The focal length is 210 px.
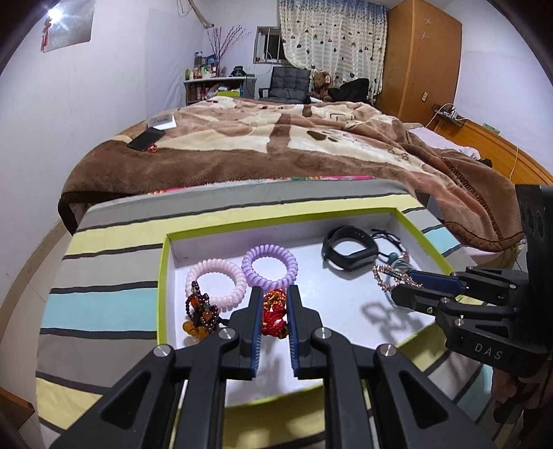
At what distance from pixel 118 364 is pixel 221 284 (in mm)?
119

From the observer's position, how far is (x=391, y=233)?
25.8cm

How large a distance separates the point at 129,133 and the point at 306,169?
66.2cm

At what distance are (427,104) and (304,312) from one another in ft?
7.009

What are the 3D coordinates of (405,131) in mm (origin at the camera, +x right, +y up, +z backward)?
(821, 656, -1014)

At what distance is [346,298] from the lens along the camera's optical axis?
0.180 m

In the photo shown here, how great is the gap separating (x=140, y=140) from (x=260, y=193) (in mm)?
581

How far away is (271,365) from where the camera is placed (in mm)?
133

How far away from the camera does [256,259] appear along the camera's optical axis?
20.5cm

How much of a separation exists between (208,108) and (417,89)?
1723mm

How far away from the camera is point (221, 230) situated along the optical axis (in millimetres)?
197

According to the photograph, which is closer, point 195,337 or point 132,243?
point 195,337

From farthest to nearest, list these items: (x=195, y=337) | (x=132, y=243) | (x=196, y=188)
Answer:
(x=196, y=188) > (x=132, y=243) > (x=195, y=337)

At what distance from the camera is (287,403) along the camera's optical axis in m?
0.112

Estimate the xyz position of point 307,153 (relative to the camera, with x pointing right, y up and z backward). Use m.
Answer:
(0.101, 0.248, -0.594)

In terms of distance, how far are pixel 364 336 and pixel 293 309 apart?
102 millimetres

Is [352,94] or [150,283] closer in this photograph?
[150,283]

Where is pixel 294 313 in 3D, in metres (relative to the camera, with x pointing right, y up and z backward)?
(0.009, -0.034, -0.090)

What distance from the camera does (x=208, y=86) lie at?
6.250 feet

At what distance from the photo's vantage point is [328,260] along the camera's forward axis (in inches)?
8.35

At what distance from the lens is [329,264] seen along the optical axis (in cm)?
20.8

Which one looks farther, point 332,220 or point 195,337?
point 332,220

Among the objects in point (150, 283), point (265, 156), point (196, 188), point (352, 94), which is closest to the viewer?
point (150, 283)
